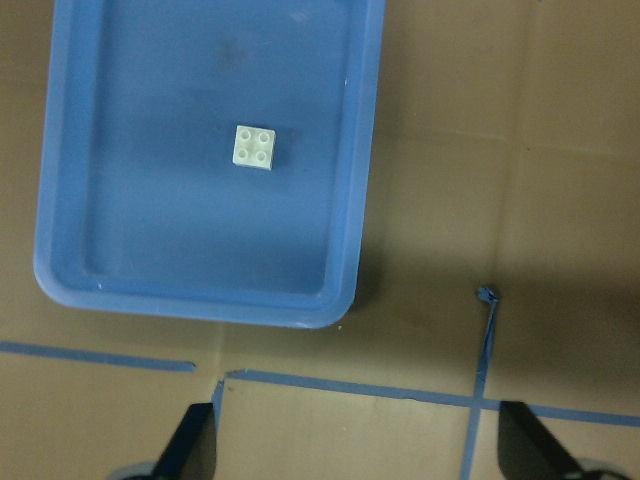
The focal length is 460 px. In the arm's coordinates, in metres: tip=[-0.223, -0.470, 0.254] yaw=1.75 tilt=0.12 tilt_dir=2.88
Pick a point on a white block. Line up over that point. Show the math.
White block: pixel (254, 142)
Going straight down, the gripper lands at: (325, 308)
Error right in the picture ≈ -0.058 m
Error up in the picture ≈ 0.143 m
Picture right, in the arm's axes = (cos(yaw), sin(yaw)) = (cos(1.75), sin(1.75)) = (-0.178, 0.984)
Picture up, in the arm's axes = (-sin(yaw), cos(yaw)) = (-0.984, -0.178)
Move = error right × picture right + error up × picture up = -0.058 × (-0.178, 0.984) + 0.143 × (-0.984, -0.178) = (-0.130, -0.083) m
New position = tip + move = (-0.223, -0.470) + (-0.130, -0.083) = (-0.353, -0.553) m
Length of the move = √((-0.130)² + (-0.083)²) = 0.154 m
Lined up already (within 0.02 m)? 0.154 ≥ 0.02, so no
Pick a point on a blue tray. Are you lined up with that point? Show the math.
Blue tray: pixel (156, 227)
Going straight down, the gripper lands at: (325, 308)
Error right in the picture ≈ -0.148 m
Error up in the picture ≈ 0.074 m
Picture right, in the arm's axes = (cos(yaw), sin(yaw)) = (cos(1.75), sin(1.75)) = (-0.178, 0.984)
Picture up, in the arm's axes = (-sin(yaw), cos(yaw)) = (-0.984, -0.178)
Move = error right × picture right + error up × picture up = -0.148 × (-0.178, 0.984) + 0.074 × (-0.984, -0.178) = (-0.046, -0.159) m
New position = tip + move = (-0.223, -0.470) + (-0.046, -0.159) = (-0.269, -0.629) m
Length of the move = √((-0.046)² + (-0.159)²) = 0.166 m
Lined up (within 0.02 m)? 0.166 ≥ 0.02, so no
